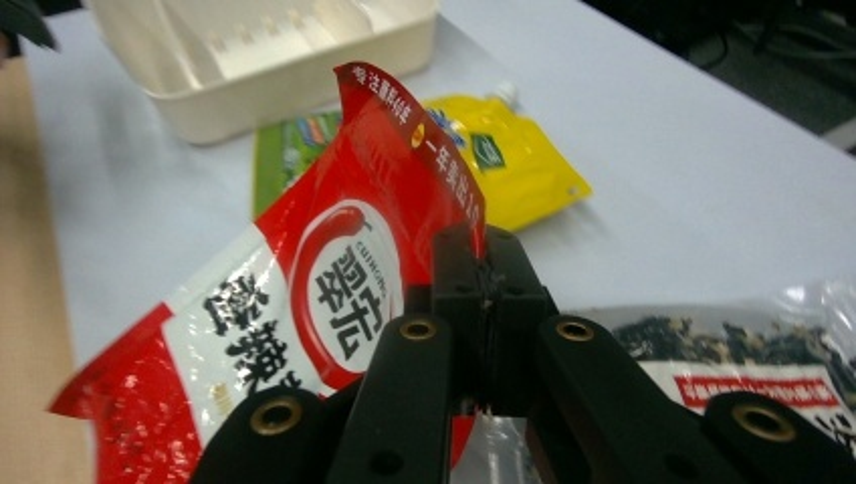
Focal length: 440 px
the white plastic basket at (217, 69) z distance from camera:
37.8 centimeters.
